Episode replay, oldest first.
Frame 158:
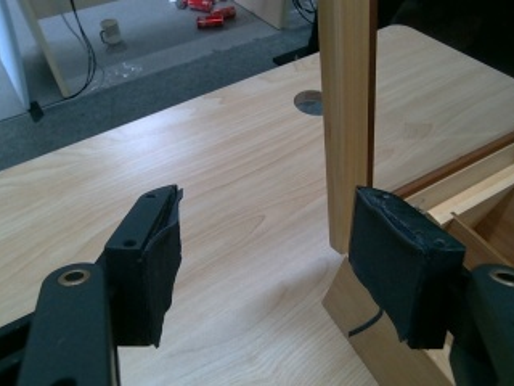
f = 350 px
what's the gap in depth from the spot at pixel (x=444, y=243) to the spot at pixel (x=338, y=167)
110 millimeters
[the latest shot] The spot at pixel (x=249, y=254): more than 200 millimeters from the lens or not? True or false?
True
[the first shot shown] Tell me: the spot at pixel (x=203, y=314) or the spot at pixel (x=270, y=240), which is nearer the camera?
The spot at pixel (x=203, y=314)
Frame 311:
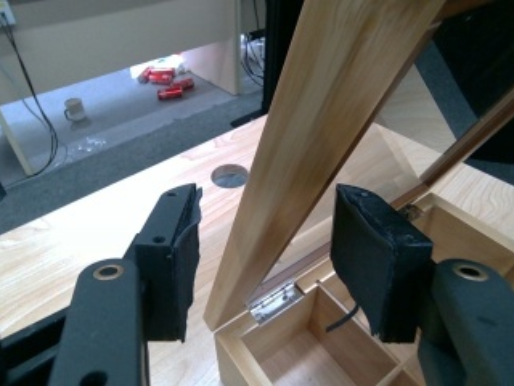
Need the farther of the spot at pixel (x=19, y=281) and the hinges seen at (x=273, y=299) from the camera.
The spot at pixel (x=19, y=281)
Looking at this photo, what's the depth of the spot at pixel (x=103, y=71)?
1479 millimeters
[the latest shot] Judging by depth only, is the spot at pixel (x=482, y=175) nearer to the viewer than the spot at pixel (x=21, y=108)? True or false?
True
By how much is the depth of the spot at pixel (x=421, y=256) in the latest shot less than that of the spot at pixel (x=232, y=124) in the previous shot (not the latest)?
315 millimeters
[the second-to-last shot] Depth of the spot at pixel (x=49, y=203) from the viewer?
308 millimeters
